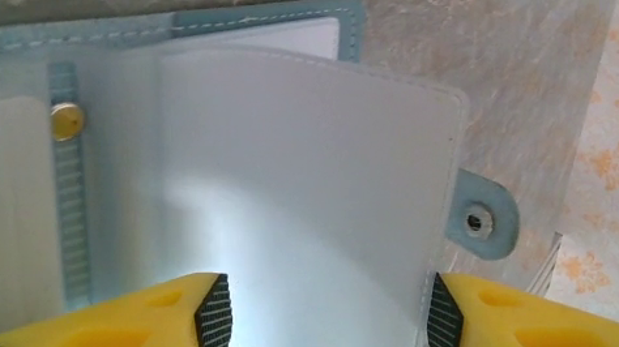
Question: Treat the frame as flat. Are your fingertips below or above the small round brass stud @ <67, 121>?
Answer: Below

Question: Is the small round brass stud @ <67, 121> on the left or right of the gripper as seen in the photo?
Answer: Left

